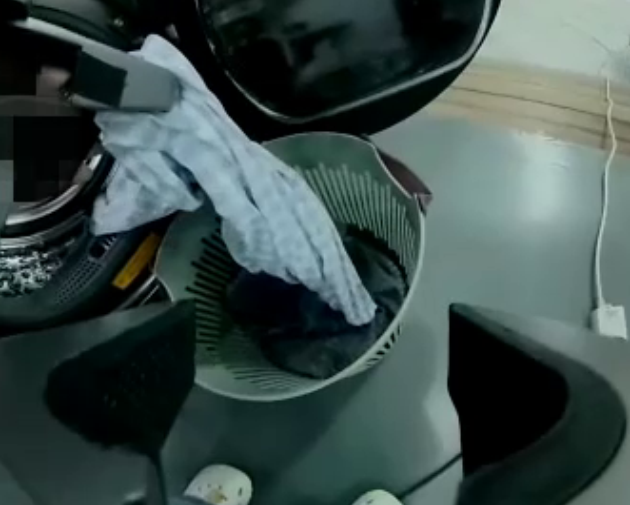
estimated 3D distance, the surface at column 229, row 294 to the surface at column 65, row 294	255 millimetres.
can see the grey slotted basket	Yes.
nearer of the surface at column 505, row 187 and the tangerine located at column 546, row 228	Can't see any tangerine.
